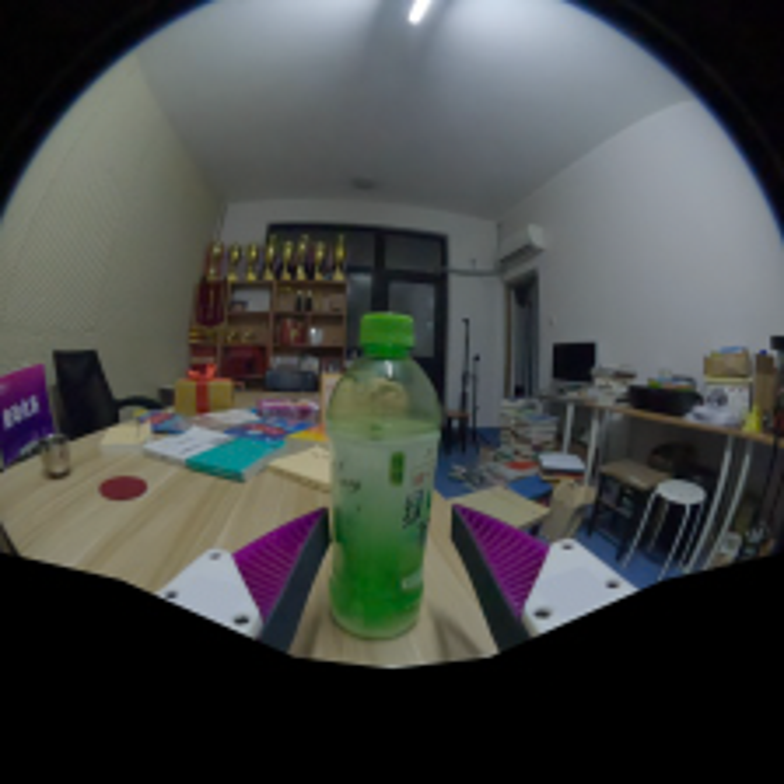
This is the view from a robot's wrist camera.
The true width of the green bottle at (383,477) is 4.7cm.
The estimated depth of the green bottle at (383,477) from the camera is 13.3cm.
